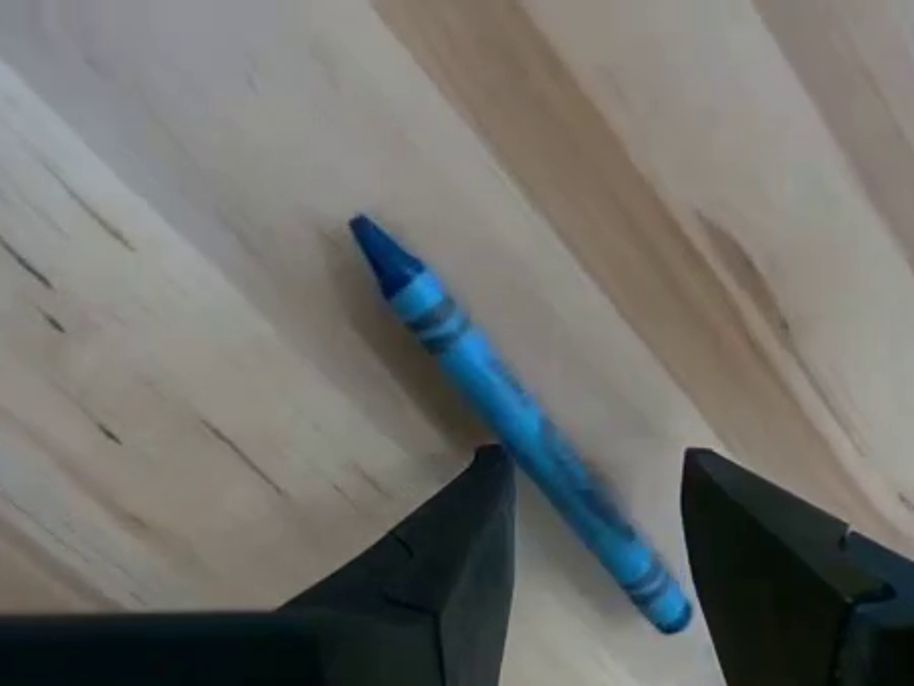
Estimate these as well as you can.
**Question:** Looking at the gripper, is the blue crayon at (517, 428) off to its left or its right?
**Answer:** I'd say left.

